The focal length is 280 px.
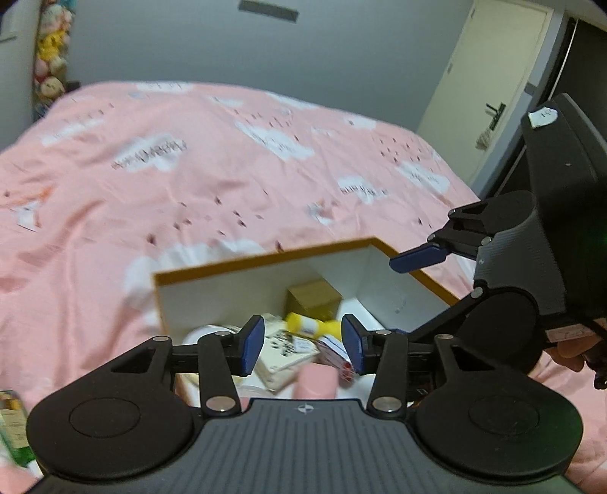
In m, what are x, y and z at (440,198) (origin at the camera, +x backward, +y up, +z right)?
(-0.843, 0.178, 0.441)

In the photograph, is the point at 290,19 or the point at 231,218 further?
the point at 290,19

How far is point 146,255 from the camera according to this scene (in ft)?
1.037

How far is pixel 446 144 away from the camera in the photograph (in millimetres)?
2137

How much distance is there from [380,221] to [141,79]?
6.401ft

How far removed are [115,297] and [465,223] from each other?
0.359m

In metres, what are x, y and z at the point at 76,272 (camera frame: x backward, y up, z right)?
(-0.272, -0.024, -0.291)

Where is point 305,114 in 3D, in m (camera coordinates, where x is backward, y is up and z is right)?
(-1.061, 0.566, -0.002)

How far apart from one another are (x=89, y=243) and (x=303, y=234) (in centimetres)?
31.4

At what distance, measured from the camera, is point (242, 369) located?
0.097m

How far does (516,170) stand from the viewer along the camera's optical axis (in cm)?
161.2

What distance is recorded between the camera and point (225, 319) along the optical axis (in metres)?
0.320

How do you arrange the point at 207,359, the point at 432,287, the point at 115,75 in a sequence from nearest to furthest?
the point at 207,359 < the point at 432,287 < the point at 115,75

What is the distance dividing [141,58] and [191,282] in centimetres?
199.0

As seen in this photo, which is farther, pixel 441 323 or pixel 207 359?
pixel 441 323

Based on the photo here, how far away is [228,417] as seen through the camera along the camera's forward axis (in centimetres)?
5.6

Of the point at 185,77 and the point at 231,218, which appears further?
the point at 185,77

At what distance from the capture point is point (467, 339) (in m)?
0.118

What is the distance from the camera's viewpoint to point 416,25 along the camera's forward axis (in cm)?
165.3

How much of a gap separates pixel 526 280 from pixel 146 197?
0.527 metres

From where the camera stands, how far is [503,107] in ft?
5.073

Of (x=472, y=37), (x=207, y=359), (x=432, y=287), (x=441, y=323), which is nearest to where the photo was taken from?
(x=207, y=359)

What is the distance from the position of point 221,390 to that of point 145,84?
4.215 feet
